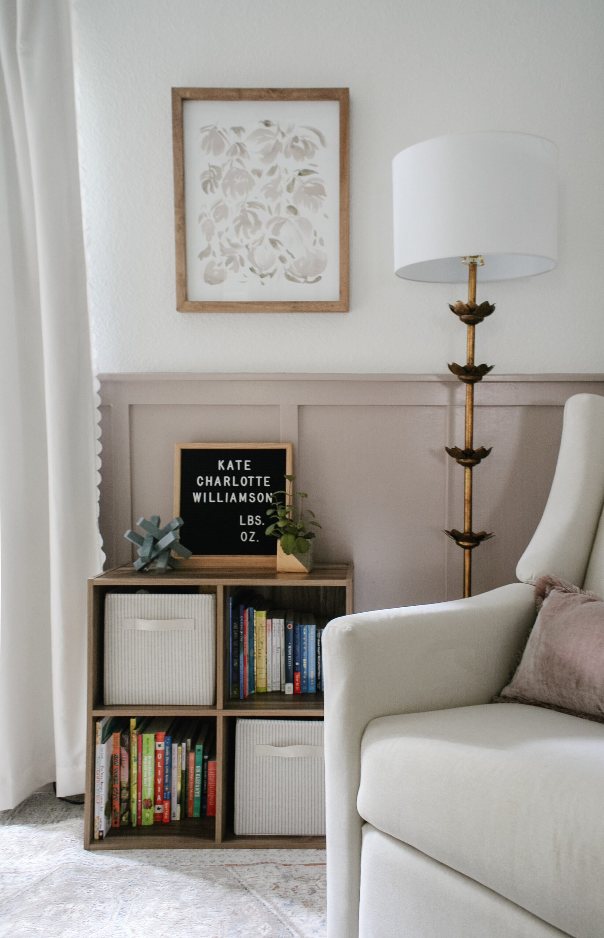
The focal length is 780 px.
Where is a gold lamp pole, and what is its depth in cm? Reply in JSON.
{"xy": [470, 381], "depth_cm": 180.6}
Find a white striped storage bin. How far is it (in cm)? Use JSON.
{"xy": [280, 776], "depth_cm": 175.2}
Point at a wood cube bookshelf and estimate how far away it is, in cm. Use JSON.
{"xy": [224, 713], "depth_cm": 174.3}
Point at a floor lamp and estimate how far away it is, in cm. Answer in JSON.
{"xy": [478, 235], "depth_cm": 159.5}
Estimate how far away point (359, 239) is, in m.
2.008
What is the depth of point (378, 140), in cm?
198.8
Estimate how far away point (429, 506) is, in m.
2.024
